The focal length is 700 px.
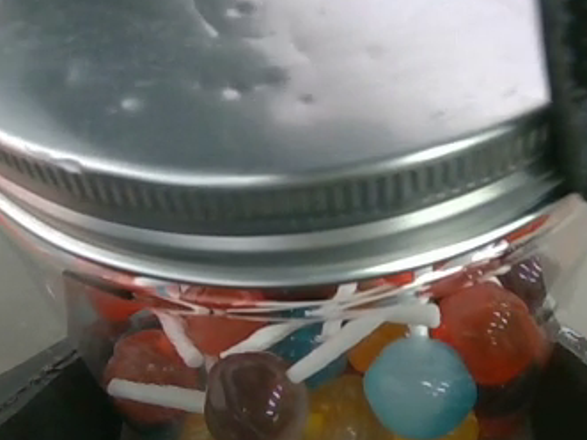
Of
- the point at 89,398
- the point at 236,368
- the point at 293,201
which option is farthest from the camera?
the point at 89,398

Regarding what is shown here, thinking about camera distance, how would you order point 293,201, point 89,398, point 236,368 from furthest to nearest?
1. point 89,398
2. point 236,368
3. point 293,201

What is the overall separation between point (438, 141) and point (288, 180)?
0.01m

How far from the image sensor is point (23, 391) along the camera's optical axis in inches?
4.03

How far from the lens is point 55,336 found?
0.536ft

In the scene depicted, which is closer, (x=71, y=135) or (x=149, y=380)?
(x=71, y=135)

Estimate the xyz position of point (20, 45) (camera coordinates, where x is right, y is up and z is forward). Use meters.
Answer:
(-0.025, 0.016, 0.064)

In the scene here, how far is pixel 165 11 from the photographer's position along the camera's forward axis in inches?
2.57

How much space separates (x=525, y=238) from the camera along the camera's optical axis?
0.06 m

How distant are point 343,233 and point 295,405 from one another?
1.42 inches

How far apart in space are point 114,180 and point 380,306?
1.05 inches

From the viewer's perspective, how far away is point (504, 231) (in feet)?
0.20

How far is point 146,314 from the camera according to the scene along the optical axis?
0.231 feet

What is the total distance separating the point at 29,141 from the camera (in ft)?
0.18

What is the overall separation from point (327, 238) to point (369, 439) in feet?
0.15

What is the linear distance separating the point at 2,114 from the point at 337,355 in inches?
1.63

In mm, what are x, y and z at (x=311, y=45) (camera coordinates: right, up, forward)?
(2, 15, 60)

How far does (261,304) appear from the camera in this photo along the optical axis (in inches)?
2.40

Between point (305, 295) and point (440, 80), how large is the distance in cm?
2.1

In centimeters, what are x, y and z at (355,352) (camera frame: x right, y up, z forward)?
(0.7, -1.5, 7.6)

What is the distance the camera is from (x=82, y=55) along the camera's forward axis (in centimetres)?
6.2

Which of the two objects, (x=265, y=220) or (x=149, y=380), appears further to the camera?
(x=149, y=380)

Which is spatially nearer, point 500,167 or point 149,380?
point 500,167
